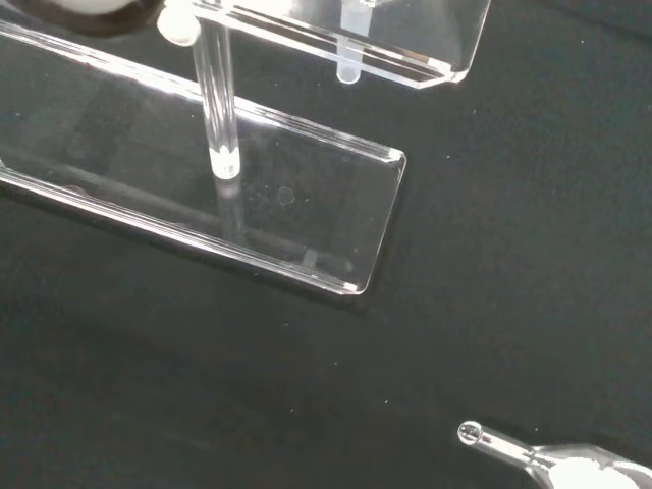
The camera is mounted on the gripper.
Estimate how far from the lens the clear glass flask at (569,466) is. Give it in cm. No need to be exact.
31 centimeters

